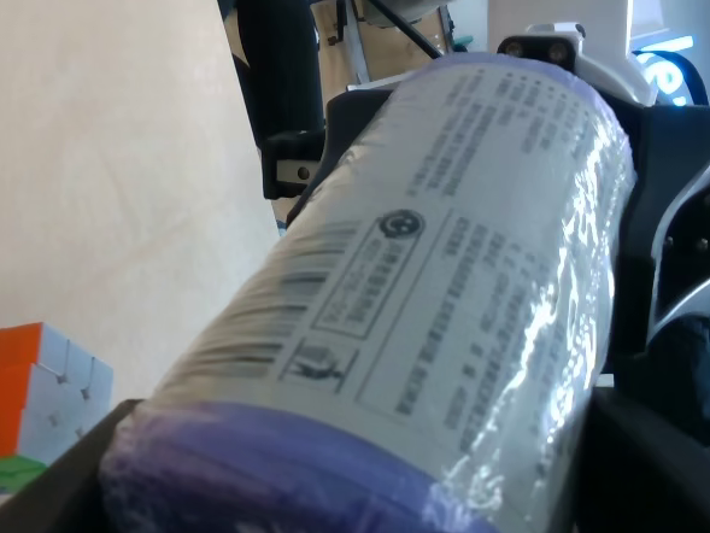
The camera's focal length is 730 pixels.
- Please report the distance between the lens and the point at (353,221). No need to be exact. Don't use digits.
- one hundred fifteen millimetres
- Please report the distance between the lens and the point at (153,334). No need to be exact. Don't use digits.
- four hundred eighty-seven millimetres
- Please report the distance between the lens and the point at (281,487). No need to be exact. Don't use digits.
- eighty-one millimetres
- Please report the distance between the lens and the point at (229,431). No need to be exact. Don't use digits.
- eighty-five millimetres
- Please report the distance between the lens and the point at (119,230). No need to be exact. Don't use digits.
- four hundred sixty-nine millimetres
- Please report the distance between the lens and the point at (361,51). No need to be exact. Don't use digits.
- three thousand nine hundred eighty-nine millimetres
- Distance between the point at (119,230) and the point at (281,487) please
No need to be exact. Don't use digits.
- four hundred sixteen millimetres
